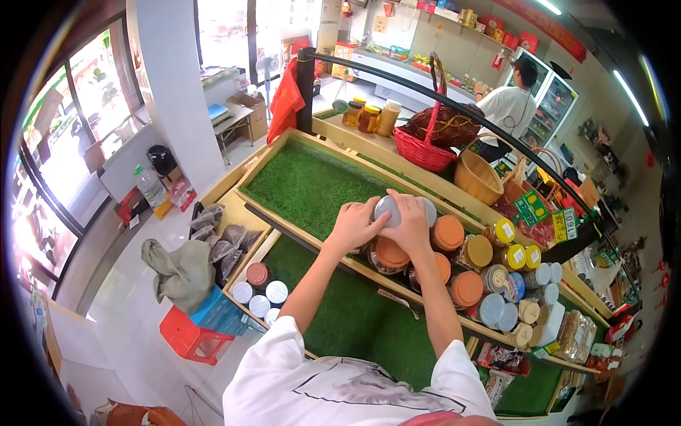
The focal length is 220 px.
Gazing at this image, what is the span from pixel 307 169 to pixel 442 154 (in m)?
0.475

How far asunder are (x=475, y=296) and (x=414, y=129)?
1.970 ft

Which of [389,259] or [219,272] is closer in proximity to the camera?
[389,259]

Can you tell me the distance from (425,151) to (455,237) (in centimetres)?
30.8

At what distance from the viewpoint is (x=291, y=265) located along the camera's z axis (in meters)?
0.965

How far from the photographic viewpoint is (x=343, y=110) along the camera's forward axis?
0.688 m

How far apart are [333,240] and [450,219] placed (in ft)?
1.091

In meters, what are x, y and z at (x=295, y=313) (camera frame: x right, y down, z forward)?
(-0.105, 0.208, 0.411)

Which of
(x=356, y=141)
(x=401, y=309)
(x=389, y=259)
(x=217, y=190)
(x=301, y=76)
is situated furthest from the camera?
(x=217, y=190)

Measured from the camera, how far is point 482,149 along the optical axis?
4.914 ft

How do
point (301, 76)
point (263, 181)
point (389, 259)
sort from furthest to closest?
point (263, 181) > point (301, 76) > point (389, 259)

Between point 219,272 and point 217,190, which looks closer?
point 219,272

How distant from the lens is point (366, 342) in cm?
83.5

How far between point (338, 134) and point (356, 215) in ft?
1.526

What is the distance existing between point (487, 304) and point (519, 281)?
18.3cm

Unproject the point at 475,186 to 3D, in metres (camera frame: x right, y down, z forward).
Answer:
(0.480, -0.101, 0.697)

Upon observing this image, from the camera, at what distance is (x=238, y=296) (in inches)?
31.06

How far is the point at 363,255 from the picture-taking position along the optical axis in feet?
1.926

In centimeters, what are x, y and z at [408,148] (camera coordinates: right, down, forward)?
(21.9, -22.6, 71.3)

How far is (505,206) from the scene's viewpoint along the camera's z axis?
72.8 cm

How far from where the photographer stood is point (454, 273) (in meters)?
0.545

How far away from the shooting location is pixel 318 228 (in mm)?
664
